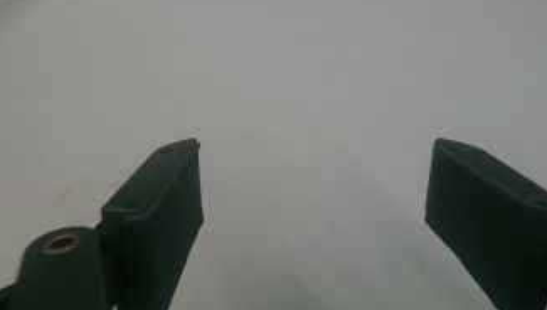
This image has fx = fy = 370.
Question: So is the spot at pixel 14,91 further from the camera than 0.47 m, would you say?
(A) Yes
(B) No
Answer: B

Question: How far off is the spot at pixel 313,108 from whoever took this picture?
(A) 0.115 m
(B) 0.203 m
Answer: B

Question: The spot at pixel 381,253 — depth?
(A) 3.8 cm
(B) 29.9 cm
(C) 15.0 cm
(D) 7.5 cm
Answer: C

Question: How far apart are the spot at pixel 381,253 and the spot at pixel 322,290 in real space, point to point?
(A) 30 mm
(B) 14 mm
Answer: A

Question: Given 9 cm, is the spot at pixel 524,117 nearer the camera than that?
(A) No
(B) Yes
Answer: A

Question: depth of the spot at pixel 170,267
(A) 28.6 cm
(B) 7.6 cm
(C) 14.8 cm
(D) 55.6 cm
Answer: B

